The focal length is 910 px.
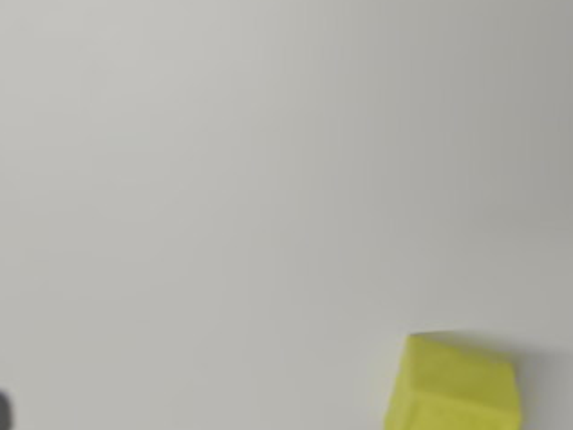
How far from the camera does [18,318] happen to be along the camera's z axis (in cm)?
48.9

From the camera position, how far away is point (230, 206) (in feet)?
1.49

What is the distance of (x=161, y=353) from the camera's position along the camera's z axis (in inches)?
19.10

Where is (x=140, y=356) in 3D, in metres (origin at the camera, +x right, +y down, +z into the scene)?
(-0.075, 0.073, 0.487)

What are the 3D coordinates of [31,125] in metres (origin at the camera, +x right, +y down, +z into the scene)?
(-0.121, -0.043, 0.453)

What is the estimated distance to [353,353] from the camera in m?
0.47

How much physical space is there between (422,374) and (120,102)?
19.3 cm

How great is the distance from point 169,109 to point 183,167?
0.03 meters

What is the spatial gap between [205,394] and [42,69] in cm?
18.4

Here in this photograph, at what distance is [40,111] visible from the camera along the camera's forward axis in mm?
450

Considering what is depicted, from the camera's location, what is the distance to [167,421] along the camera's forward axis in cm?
49.8

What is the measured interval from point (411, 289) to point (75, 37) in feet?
0.66

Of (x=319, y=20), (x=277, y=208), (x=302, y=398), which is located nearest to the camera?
(x=319, y=20)

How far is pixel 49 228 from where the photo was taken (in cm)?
47.0

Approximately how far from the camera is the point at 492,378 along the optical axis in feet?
1.45

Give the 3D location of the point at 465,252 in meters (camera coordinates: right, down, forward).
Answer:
(0.088, 0.018, 0.445)

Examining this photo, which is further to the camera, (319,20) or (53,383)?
(53,383)

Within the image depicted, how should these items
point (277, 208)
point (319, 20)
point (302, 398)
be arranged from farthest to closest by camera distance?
point (302, 398) → point (277, 208) → point (319, 20)

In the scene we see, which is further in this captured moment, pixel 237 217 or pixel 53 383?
pixel 53 383

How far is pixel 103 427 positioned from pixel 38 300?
0.08m

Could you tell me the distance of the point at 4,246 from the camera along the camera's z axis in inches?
18.75

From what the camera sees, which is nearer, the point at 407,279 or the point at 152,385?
the point at 407,279

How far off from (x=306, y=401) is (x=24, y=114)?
0.20 metres
